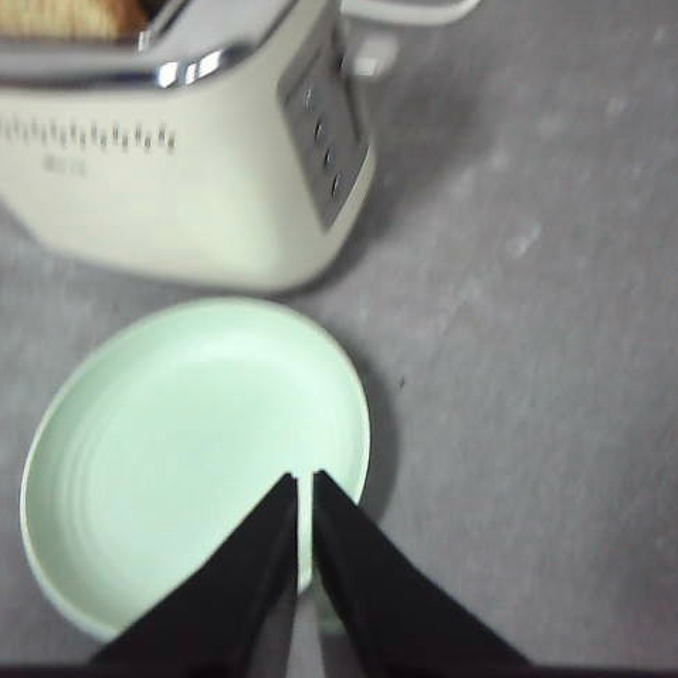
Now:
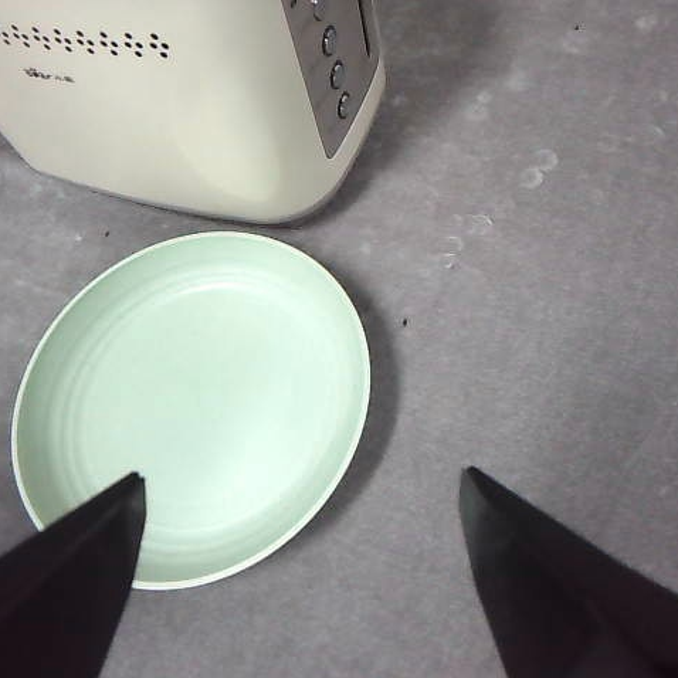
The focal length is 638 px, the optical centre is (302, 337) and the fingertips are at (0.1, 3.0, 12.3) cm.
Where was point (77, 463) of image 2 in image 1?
[83, 521]
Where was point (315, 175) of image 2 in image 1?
[312, 247]
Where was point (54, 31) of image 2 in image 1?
[70, 131]
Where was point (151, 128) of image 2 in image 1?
[158, 210]
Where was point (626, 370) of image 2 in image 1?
[618, 425]
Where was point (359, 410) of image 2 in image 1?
[360, 468]
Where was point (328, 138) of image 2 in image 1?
[322, 215]
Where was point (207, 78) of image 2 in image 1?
[210, 167]
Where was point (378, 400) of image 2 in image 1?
[378, 458]
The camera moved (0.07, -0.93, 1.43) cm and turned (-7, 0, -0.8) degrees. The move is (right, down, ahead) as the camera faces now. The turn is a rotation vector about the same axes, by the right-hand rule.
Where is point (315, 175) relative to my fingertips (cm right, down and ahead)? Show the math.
Match in image 1: (312, 247)
Lens distortion: small
With the camera's turn undone = (312, 247) rotated by (7, 0, 0.8) degrees = (314, 166)
Shift in y = 166 − 175 = -9 px, too small to triangulate
Depth by eye ≈ 36.3 cm
Right of the camera = (x − centre x) × depth ÷ focal length = (315 − 302) × 36.3 ÷ 638 = 0.7 cm
Down from the camera = (y − centre y) × depth ÷ focal length = (175 − 337) × 36.3 ÷ 638 = -9.2 cm
Offset = (right, down, depth) − fingertips = (0.7, -9.2, 36.3) − (0.1, 3.0, 12.3) = (0.6, -12.2, 24.0) cm
If I closed now, would that point be between the fingertips? no
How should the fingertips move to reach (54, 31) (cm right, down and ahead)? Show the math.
Match in image 1: (70, 131)
Lens distortion: small
With the camera's turn undone = (70, 131) rotated by (7, 0, 0.8) degrees = (62, 37)
Shift in x = 62 − 54 = 8 px, too small to triangulate
Depth by eye ≈ 29.4 cm
Right of the camera ≈ -11.3 cm
Down from the camera ≈ -14.0 cm
Offset = (right, down, depth) − fingertips = (-11.3, -14.0, 29.4) − (0.1, 3.0, 12.3) = (-11.4, -17.0, 17.1) cm
If I closed now, would that point be between the fingertips? no
